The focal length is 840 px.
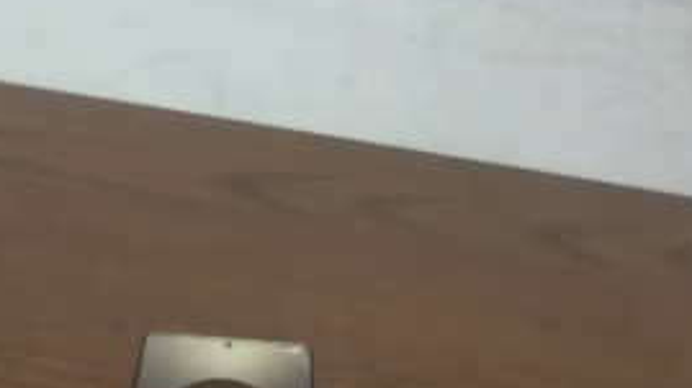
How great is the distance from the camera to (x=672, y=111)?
0.622 metres

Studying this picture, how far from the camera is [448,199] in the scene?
566 mm

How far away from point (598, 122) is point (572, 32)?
72 mm

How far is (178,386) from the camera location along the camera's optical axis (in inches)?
13.27

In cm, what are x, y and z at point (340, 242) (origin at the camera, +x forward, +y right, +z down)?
(48.6, -0.3, 2.9)

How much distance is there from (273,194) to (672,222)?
0.944 ft

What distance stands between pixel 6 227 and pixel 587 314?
1.048ft

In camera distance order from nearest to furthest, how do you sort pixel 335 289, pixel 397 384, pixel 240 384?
pixel 240 384, pixel 397 384, pixel 335 289

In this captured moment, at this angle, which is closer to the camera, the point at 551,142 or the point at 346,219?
the point at 346,219

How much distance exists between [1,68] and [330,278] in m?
0.306

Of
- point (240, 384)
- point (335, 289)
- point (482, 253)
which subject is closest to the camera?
point (240, 384)

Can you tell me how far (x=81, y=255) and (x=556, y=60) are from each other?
0.357m

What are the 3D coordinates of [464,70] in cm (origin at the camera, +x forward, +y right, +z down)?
(60.4, 8.3, -8.6)

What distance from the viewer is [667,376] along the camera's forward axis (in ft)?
1.402

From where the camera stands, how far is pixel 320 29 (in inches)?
23.09

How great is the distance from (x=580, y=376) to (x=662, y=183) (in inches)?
11.13

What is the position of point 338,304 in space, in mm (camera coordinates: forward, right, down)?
(431, -4, 58)

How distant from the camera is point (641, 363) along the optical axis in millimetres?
435

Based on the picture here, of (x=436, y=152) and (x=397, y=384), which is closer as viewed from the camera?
(x=397, y=384)

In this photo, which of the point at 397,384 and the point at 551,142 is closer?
the point at 397,384

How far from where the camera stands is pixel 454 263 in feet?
1.605

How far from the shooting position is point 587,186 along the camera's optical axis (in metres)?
0.629

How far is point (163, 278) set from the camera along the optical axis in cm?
42.1
